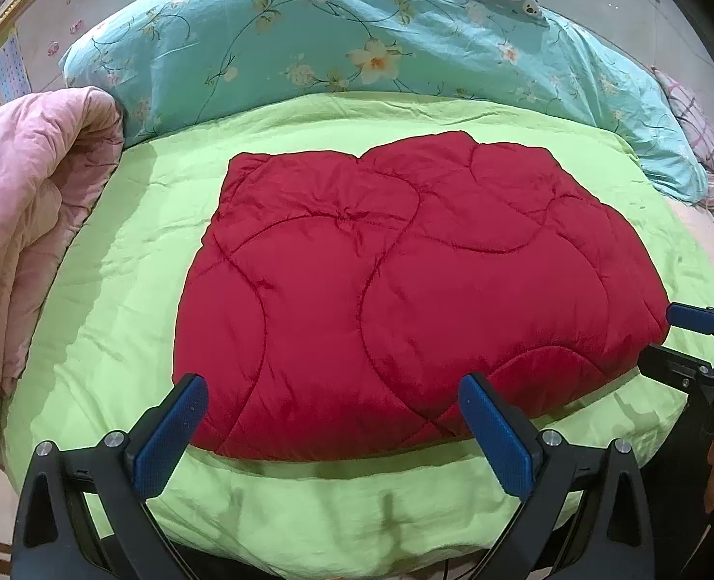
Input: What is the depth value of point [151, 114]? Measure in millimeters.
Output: About 426 millimeters from the camera.
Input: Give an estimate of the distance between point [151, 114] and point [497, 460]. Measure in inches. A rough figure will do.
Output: The distance is about 28 inches.
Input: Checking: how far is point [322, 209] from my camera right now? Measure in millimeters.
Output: 241 millimeters from the camera.
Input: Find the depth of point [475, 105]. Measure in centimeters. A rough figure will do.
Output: Its depth is about 52 centimeters.
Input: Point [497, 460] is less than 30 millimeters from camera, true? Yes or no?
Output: No
